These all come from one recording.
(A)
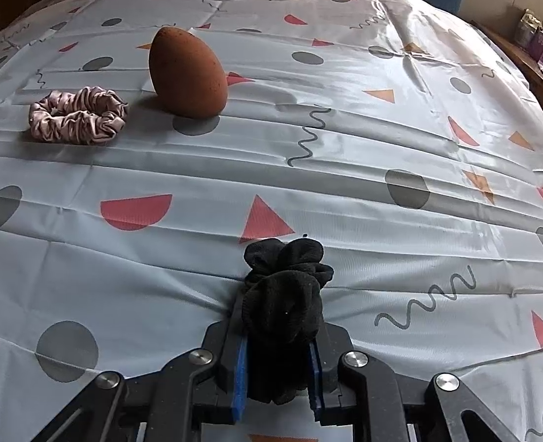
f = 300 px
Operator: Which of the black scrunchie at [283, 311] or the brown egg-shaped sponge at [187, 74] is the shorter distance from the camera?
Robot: the black scrunchie
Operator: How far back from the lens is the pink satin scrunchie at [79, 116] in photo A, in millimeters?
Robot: 151 mm
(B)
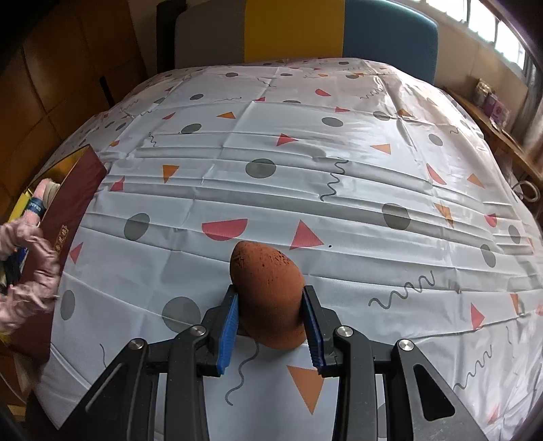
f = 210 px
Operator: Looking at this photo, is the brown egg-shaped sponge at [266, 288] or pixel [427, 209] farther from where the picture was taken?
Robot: pixel [427, 209]
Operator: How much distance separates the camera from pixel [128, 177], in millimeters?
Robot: 206 mm
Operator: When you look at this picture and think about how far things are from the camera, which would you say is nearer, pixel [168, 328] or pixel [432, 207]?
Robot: pixel [168, 328]
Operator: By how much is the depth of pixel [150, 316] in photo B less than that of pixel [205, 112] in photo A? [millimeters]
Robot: 56 mm
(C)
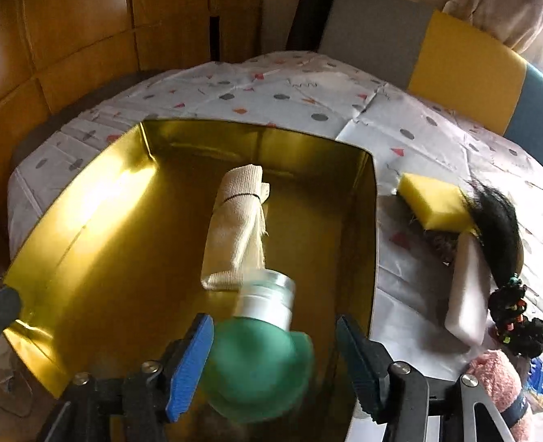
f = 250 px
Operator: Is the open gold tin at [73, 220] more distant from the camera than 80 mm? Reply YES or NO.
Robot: YES
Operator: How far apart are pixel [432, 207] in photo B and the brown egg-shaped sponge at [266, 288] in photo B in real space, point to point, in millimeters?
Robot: 192 mm
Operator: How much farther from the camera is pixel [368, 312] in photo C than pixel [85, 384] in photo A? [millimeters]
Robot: 33 mm
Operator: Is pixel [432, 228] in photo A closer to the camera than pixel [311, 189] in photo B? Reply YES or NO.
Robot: YES
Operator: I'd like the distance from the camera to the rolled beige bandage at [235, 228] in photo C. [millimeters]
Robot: 168 mm
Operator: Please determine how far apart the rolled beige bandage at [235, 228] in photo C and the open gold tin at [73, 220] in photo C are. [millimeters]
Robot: 184 mm
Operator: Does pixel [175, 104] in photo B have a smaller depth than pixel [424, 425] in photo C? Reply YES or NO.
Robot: NO
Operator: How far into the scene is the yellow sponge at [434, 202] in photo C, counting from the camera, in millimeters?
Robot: 202 mm
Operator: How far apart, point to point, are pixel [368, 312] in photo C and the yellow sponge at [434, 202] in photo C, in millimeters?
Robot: 149 mm
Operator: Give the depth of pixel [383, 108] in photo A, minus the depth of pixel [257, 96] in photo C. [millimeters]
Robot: -199 mm
